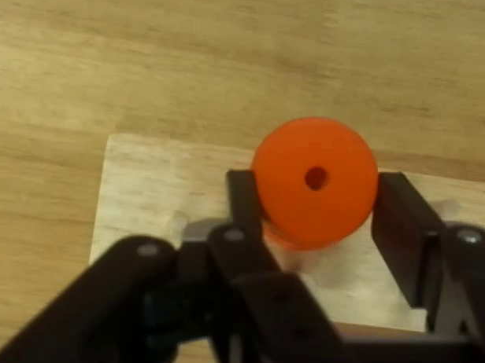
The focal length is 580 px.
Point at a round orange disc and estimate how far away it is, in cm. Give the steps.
Position in the image: (316, 211)
Opposite edges: (269, 133), (347, 236)
Size in the image = √((347 − 269)² + (236 − 133)²) = 129 px
Actual size ≈ 3.6 cm
Depth = focal length × actual size ÷ size in the image = 580 × 3.6 ÷ 129 = 16.2 cm
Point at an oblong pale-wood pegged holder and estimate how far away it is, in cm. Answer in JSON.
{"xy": [146, 188], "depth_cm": 20.3}
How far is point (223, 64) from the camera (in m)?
0.21
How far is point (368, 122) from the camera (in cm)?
21.5
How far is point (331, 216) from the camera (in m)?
0.16
